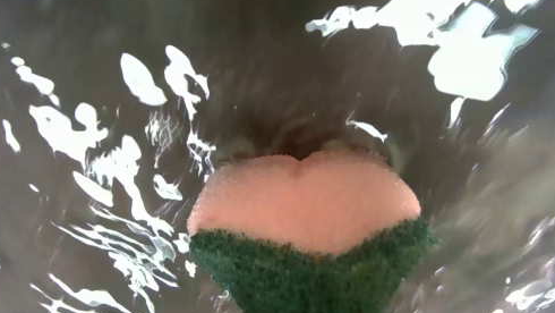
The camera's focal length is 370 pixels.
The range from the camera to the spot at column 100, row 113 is 8cm.
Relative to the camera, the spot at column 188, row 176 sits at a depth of 9cm.
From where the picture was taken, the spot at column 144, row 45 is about 7cm away.
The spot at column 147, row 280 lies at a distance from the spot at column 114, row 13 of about 7cm.
